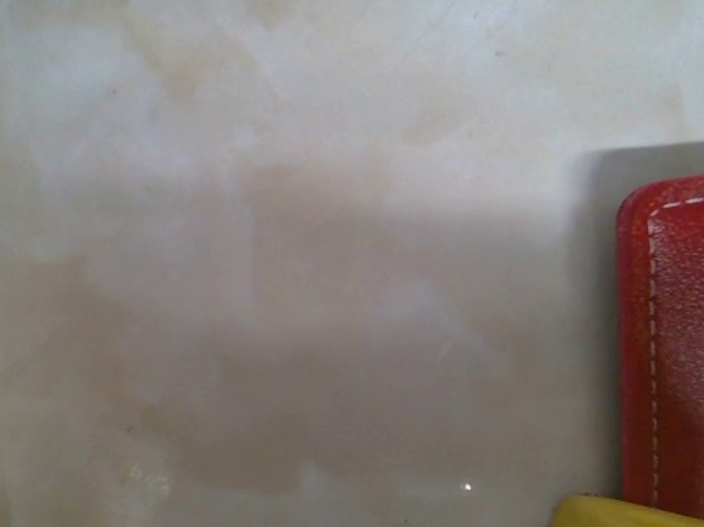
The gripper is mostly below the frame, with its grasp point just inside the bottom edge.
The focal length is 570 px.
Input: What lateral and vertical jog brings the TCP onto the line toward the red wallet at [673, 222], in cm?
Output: right: 5 centimeters and up: 5 centimeters
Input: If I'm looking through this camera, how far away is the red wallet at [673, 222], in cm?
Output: about 7 centimeters
